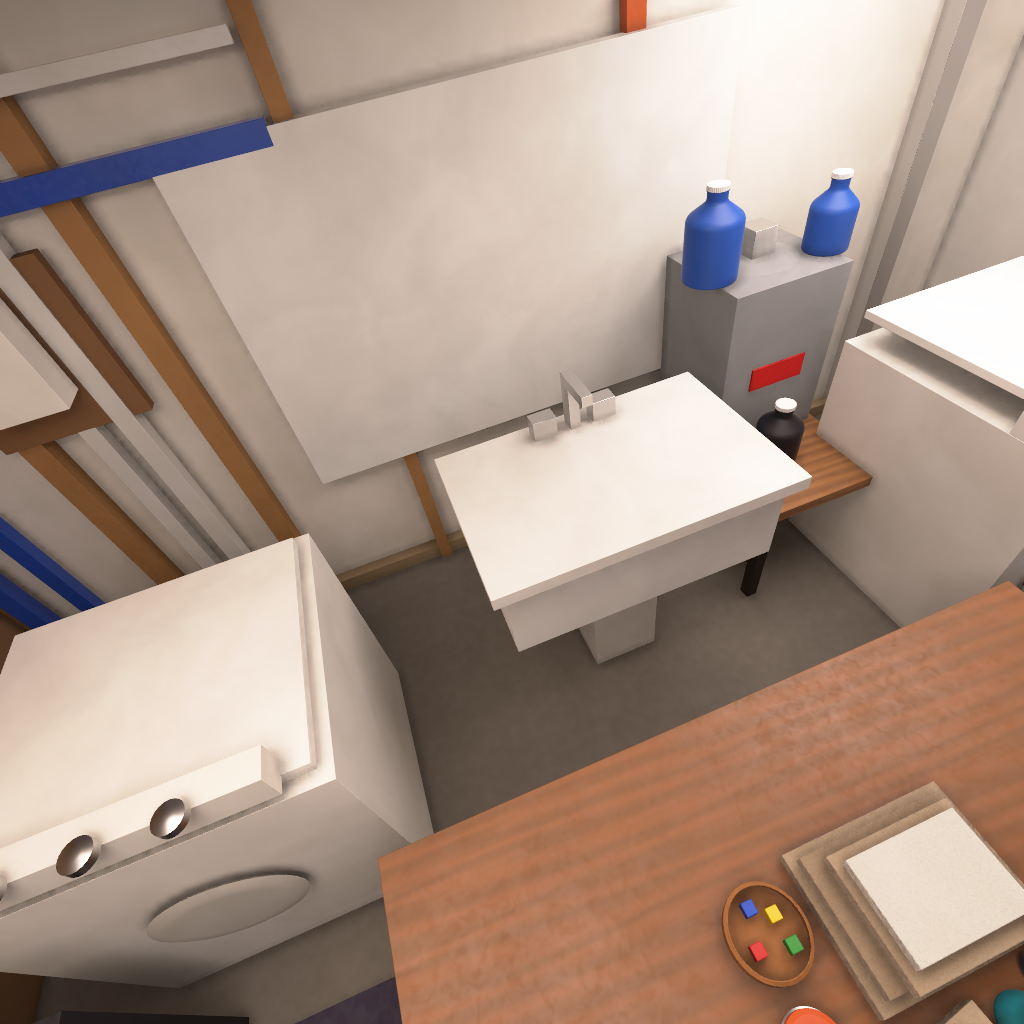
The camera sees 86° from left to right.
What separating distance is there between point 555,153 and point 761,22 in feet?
2.827

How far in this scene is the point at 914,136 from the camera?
2296 millimetres

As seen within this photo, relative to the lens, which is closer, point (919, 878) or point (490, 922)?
point (919, 878)

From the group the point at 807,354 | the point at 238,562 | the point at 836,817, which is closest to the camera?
the point at 836,817

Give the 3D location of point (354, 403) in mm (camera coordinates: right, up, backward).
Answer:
(-634, 437, -2185)

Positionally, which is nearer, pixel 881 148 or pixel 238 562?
pixel 238 562

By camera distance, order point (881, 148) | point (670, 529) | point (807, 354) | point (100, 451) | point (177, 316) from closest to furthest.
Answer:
point (670, 529) < point (177, 316) < point (100, 451) < point (807, 354) < point (881, 148)

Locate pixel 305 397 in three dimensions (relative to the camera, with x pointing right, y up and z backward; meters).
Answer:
(-0.799, 0.443, -2.099)

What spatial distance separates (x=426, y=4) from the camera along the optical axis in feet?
5.112

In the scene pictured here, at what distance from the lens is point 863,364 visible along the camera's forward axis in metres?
2.030

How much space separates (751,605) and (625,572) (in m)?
1.109

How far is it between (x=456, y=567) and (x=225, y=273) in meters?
1.707

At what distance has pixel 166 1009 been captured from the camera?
1.806 m

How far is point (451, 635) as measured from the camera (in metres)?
2.633

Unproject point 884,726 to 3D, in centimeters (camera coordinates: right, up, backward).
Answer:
(93.2, -53.6, -135.7)

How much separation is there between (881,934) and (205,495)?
2.526 m

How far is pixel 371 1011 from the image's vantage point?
171.7 cm

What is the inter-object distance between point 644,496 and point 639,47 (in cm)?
142.1

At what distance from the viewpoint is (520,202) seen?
189.8 centimetres

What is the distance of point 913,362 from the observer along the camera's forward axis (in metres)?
1.921

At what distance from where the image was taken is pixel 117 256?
1.692 m

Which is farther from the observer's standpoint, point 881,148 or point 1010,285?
point 881,148

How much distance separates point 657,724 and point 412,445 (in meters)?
1.564
